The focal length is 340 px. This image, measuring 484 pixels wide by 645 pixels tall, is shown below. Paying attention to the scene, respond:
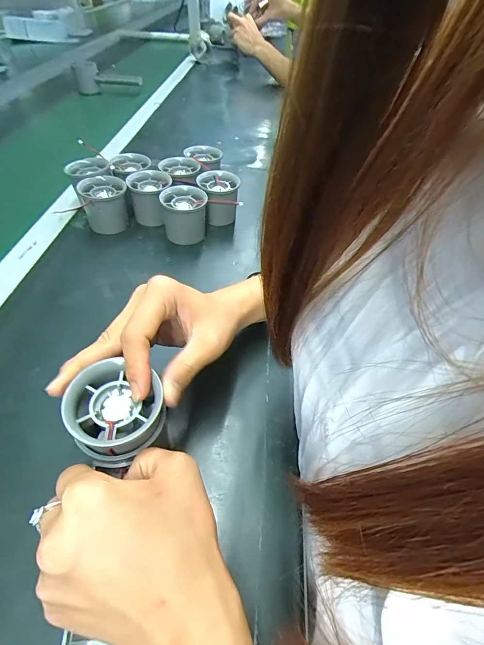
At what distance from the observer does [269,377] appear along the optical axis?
307 mm

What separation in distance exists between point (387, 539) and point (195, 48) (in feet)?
4.72

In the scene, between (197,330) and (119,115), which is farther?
(119,115)

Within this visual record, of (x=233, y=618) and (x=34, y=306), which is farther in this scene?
(x=34, y=306)

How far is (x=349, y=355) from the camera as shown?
153 mm

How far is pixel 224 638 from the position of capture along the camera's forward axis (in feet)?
0.48

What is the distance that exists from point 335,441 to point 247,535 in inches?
4.80

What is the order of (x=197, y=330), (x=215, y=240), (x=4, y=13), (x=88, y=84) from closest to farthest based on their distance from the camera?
(x=197, y=330) → (x=215, y=240) → (x=88, y=84) → (x=4, y=13)

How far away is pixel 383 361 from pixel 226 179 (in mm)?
400

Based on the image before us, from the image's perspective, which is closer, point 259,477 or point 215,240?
point 259,477

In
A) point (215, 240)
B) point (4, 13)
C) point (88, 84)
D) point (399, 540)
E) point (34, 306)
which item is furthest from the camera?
point (4, 13)

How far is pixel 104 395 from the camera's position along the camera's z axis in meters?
0.21

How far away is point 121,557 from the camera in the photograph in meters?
0.15

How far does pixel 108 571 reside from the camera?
0.15 metres

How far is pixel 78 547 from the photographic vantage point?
0.485ft

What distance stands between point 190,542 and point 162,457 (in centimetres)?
4.5

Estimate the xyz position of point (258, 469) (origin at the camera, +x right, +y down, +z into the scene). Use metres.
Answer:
(0.012, 0.109, 0.255)

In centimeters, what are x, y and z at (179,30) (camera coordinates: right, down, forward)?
(-23.8, -110.9, 130.7)

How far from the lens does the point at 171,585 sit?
15.2 centimetres

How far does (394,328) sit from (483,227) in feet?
0.14

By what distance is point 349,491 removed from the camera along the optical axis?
0.12 metres

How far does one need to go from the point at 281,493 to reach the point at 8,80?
4.311ft

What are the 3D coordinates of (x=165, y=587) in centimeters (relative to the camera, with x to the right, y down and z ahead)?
(-3.4, 11.7, 15.2)
